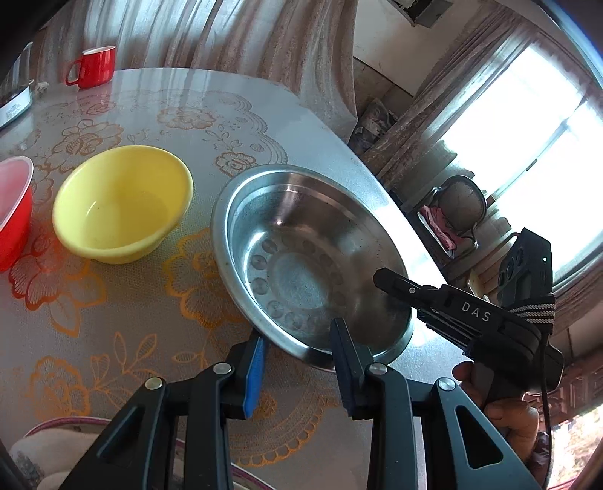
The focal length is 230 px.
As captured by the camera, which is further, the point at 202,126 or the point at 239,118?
the point at 239,118

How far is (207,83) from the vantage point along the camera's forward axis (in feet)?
1.228

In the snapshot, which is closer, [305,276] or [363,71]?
[305,276]

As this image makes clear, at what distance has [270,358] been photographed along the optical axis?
16.0cm

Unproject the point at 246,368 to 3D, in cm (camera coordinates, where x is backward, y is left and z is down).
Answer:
(-7.7, 1.9, 3.9)

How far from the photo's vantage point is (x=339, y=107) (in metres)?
1.486

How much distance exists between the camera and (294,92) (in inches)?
47.87

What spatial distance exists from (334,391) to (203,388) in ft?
0.442

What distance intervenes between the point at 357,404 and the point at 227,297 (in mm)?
132

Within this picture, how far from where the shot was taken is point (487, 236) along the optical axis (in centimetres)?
143.9

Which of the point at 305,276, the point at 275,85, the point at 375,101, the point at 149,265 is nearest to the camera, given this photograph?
the point at 149,265

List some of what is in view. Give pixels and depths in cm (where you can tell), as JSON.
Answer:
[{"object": "red bowl", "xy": [13, 211]}, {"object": "red mug", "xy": [92, 66]}, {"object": "large steel bowl", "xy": [302, 260], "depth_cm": 20.2}, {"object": "yellow bowl", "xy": [121, 204], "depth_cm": 15.6}]

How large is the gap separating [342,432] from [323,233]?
0.588ft

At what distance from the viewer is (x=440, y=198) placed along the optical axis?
161.6cm

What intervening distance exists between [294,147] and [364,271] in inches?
9.69

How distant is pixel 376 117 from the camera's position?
1925mm

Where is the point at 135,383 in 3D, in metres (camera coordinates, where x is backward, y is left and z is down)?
(-0.107, 0.106, 0.078)

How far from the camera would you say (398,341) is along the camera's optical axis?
0.146m
